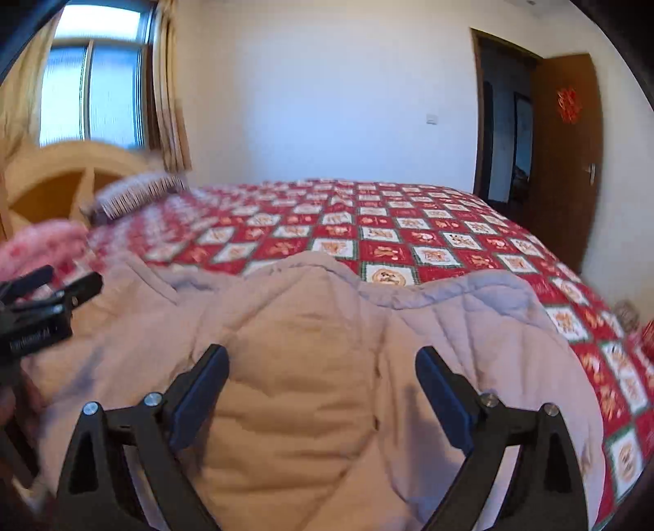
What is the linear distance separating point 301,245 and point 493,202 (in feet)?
12.85

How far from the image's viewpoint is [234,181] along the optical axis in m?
2.08

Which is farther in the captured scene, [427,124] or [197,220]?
[427,124]

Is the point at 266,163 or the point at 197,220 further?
the point at 266,163

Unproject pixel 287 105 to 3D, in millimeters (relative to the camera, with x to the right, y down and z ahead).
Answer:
(-274, -1460, 1731)

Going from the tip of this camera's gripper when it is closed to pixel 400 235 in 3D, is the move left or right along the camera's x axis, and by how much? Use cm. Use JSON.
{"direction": "right", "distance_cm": 17.8}

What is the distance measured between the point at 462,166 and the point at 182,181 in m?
2.19

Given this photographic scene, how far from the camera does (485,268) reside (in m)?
0.39

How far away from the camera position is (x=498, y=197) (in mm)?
3035

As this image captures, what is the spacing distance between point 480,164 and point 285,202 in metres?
1.91

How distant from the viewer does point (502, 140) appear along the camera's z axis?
2.63 metres

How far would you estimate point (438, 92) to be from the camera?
4.913ft

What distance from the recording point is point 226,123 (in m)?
1.81

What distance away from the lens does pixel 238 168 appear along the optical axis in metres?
2.03

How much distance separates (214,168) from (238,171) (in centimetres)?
25.3

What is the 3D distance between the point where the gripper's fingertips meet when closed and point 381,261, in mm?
305

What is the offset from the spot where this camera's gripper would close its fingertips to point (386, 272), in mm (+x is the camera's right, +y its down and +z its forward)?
(99, -46, 247)

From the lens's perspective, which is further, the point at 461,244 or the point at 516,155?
the point at 516,155

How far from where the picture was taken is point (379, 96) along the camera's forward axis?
1619mm

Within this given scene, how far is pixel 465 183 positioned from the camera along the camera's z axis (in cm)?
183.1

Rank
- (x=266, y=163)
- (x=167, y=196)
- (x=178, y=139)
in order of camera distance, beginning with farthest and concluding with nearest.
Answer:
(x=266, y=163)
(x=178, y=139)
(x=167, y=196)

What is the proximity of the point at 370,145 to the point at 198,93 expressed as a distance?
1.65 metres

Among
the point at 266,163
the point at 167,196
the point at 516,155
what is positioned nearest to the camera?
the point at 167,196

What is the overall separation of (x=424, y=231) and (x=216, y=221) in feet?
1.88

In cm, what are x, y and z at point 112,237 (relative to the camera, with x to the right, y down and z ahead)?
(-73.3, -14.5, 64.8)

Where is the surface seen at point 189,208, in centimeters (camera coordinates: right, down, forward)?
(-54.3, -29.3, 90.9)
